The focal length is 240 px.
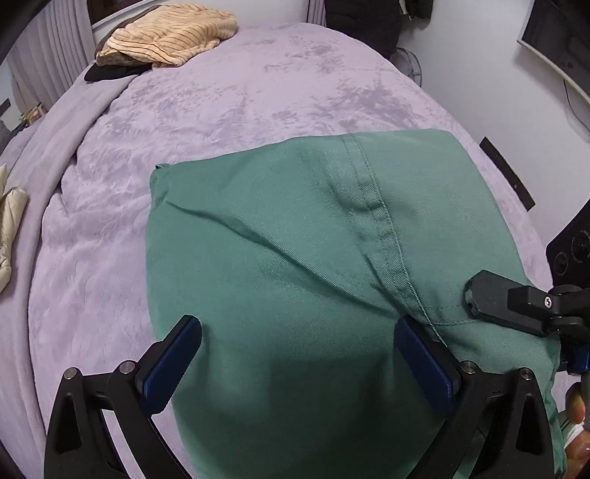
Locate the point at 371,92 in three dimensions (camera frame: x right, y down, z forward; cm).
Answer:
(14.8, -29.1, 37.9)

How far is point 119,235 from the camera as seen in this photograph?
20.4cm

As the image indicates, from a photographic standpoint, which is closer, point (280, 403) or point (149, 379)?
point (149, 379)

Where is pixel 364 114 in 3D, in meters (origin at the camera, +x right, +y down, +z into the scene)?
(0.114, -0.206, 0.337)

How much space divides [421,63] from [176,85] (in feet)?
5.157

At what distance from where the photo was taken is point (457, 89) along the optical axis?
90.7cm

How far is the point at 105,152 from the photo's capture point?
30.3 centimetres

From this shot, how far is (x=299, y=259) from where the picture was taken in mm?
119

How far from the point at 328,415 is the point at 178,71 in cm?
74.2

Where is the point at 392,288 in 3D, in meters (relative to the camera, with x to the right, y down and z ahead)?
(0.049, 0.025, 0.111)

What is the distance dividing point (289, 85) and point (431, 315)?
45.7 centimetres

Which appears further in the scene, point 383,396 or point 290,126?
point 290,126

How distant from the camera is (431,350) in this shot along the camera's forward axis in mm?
72

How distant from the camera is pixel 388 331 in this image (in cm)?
10.7

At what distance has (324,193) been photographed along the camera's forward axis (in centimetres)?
12.9

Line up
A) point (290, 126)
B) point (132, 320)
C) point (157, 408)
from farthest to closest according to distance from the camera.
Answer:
point (290, 126) → point (132, 320) → point (157, 408)

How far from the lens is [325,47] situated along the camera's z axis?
511 millimetres

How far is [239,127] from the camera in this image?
0.317m

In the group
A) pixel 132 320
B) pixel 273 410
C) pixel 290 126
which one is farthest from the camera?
pixel 290 126

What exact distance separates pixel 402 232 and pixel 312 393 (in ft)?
0.314

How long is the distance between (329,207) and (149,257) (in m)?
0.138

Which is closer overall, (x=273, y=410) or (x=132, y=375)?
(x=132, y=375)

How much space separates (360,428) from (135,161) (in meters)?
0.397
